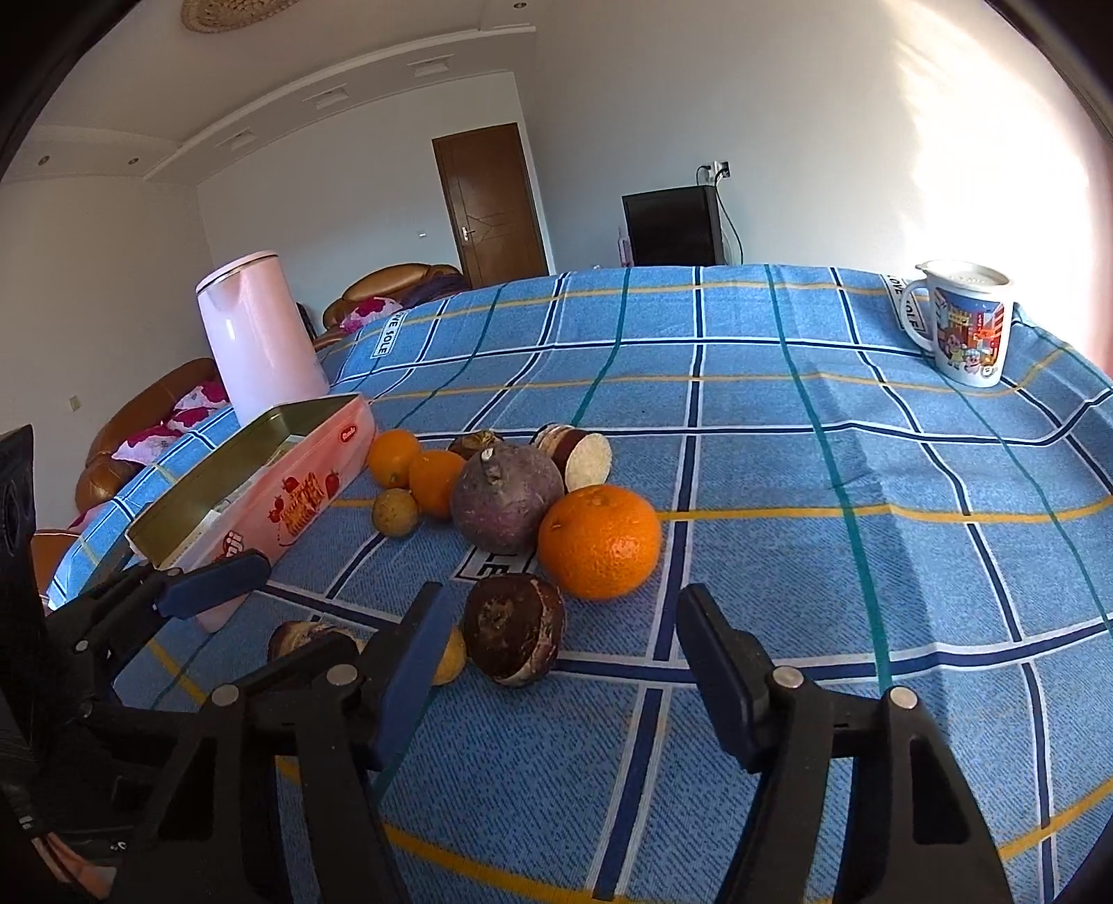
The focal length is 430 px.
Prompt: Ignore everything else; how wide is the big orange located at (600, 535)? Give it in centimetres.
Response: Approx. 4.5 centimeters.

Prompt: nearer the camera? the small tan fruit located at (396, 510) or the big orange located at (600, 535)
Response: The big orange.

